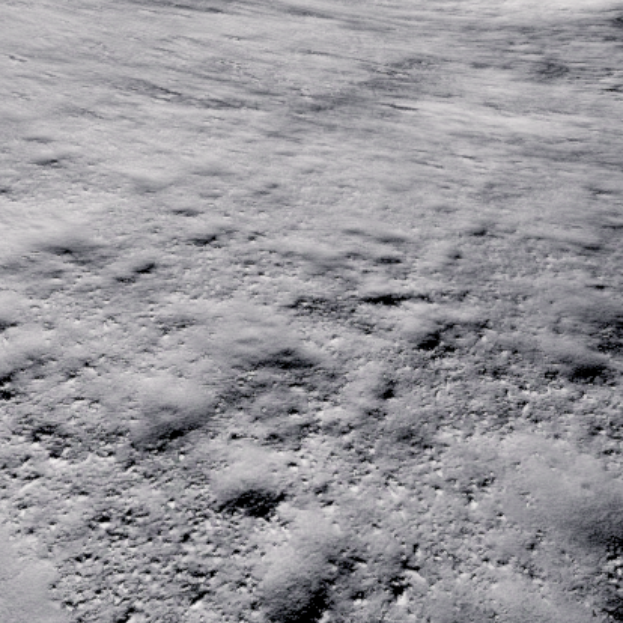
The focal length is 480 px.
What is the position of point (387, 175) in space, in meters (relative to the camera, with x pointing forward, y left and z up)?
(12.08, -1.88, 3.48)

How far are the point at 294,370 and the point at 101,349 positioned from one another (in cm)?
252

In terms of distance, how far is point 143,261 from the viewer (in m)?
7.66

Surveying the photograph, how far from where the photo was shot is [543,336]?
7925 mm

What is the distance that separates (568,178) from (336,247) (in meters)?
8.39

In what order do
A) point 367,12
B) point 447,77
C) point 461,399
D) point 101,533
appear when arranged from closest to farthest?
point 101,533
point 461,399
point 447,77
point 367,12

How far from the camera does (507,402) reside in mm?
6701

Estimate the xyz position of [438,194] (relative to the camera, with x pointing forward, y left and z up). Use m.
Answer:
(11.67, -3.01, 2.86)

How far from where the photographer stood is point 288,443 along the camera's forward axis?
5.65 meters

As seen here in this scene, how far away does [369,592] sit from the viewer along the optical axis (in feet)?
15.2

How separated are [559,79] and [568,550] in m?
25.9

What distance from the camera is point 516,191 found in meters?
12.5

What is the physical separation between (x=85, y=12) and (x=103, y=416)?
20574 mm

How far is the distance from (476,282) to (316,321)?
3.31 m

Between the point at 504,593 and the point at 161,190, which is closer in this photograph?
the point at 504,593

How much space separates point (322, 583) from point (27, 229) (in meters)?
6.89

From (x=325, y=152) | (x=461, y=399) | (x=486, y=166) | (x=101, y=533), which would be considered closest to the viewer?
(x=101, y=533)

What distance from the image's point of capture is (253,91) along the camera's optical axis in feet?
50.6

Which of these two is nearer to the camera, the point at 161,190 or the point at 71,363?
the point at 71,363

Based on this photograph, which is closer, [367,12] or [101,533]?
[101,533]

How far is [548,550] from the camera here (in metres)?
5.22

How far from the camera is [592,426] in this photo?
6.58 m

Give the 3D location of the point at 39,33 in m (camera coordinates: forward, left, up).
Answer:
(15.11, 9.59, 9.81)
